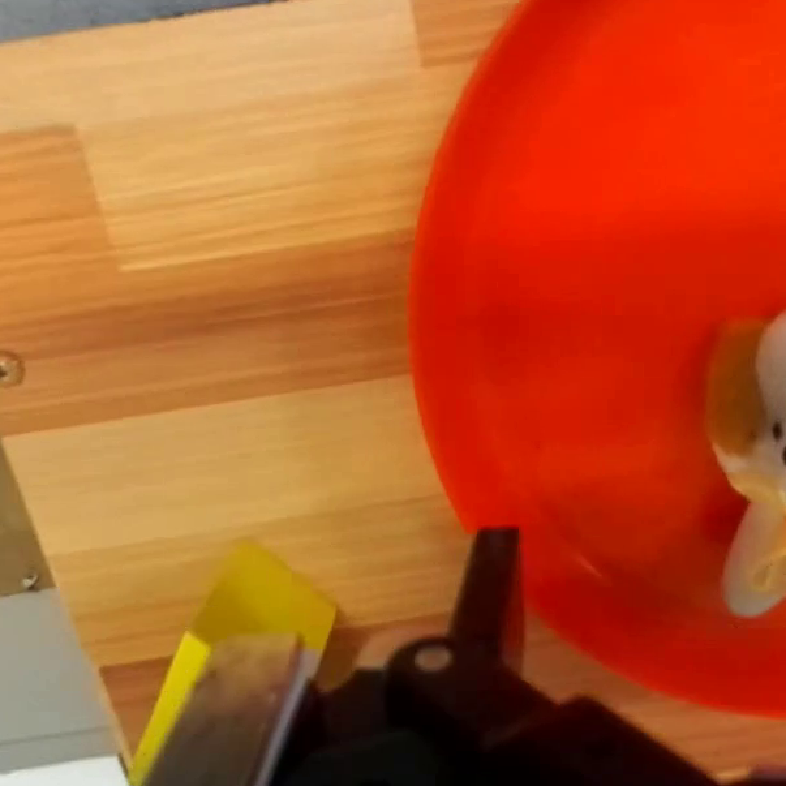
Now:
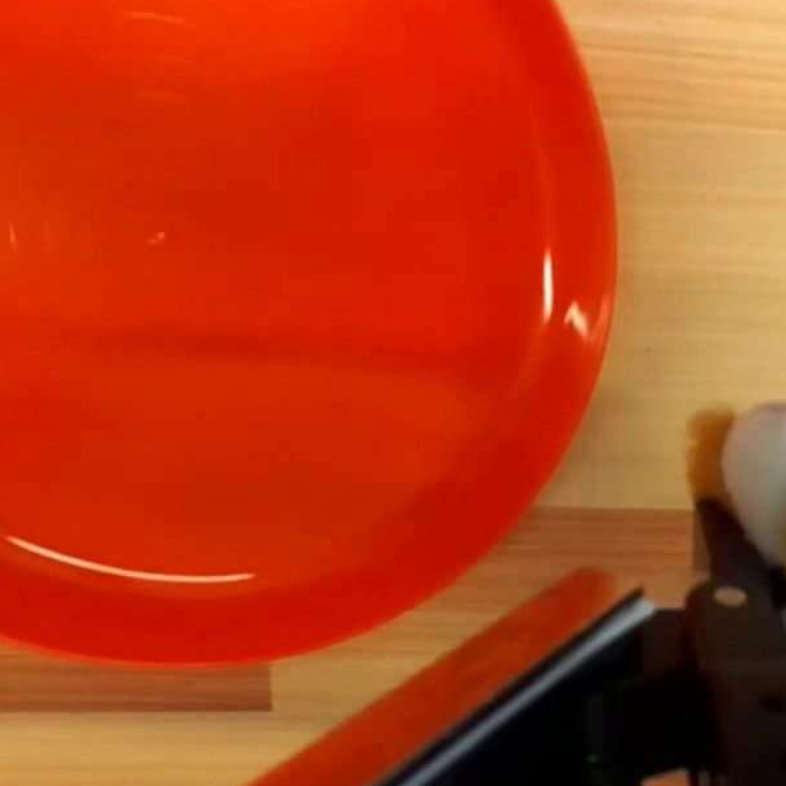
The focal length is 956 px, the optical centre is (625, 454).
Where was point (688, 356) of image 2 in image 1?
out of view
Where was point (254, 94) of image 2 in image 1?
out of view
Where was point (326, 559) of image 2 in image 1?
out of view
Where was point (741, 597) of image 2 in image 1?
on the gripper
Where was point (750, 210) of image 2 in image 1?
out of view
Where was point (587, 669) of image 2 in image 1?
on the gripper
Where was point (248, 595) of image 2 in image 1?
out of view
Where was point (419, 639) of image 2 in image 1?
out of view
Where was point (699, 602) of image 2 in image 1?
on the gripper
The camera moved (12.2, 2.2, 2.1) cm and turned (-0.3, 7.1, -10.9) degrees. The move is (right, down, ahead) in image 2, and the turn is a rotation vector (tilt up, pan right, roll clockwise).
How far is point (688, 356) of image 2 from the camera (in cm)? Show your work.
In image 1: out of view, so can't triangulate
Depth by eye ≈ 21.6 cm
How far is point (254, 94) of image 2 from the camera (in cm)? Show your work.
In image 1: out of view, so can't triangulate
Depth by eye ≈ 18.8 cm
